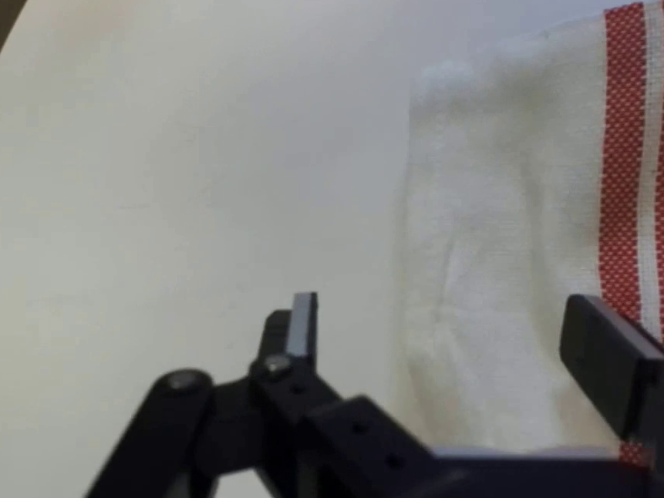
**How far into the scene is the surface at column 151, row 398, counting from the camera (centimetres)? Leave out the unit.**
10.6

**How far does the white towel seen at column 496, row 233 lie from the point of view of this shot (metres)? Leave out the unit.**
0.198

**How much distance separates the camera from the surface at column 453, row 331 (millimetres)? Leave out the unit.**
199

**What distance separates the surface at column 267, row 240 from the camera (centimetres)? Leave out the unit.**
25.6

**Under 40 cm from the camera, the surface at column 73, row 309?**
Yes.

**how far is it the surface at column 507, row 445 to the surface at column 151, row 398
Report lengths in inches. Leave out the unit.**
4.7

